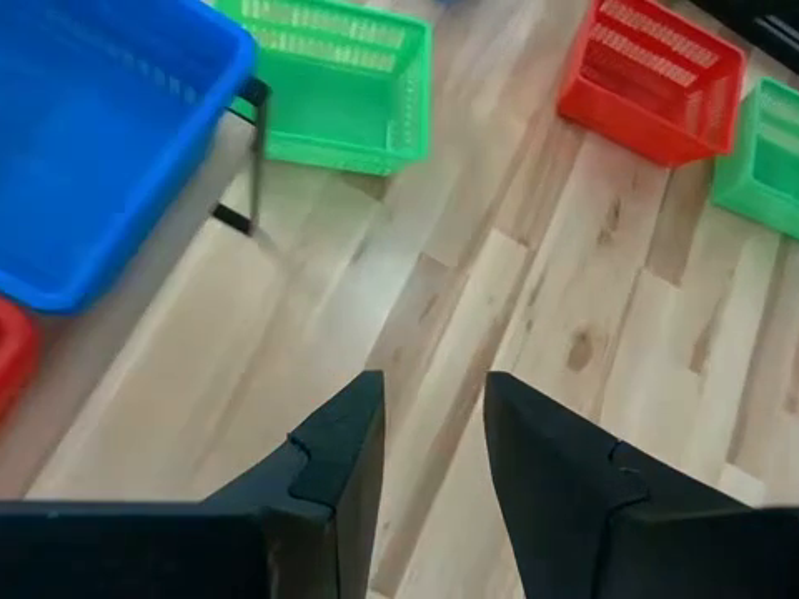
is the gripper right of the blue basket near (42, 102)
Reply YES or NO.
YES

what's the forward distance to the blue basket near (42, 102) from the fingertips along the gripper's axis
approximately 0.142 m

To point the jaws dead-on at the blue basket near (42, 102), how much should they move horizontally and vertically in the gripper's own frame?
left: 0.159 m, then up: 0.059 m

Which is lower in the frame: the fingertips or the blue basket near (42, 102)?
the fingertips

